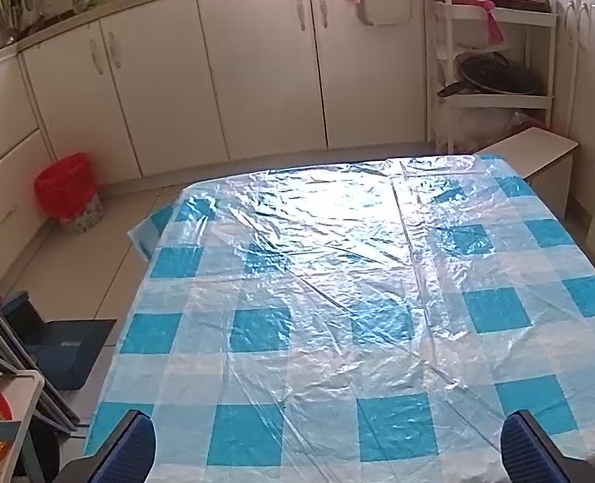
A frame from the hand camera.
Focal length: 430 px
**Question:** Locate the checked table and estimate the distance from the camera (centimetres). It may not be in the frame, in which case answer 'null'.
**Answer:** (385, 328), 37 centimeters

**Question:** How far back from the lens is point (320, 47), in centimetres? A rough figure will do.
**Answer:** 136 centimeters

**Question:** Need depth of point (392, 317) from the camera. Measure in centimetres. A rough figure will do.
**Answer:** 38 centimeters

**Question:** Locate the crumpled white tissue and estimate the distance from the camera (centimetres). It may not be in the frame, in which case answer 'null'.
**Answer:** null

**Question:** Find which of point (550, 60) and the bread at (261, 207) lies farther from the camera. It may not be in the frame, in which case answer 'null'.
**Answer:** null

